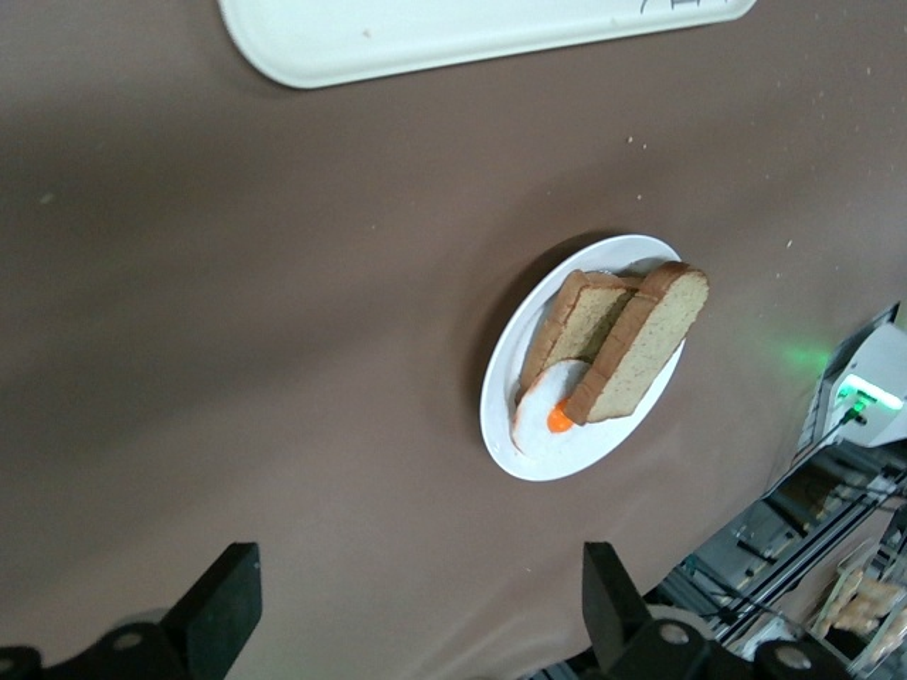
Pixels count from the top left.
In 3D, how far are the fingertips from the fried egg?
27.9 cm
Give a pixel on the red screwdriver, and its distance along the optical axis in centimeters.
Not in the image
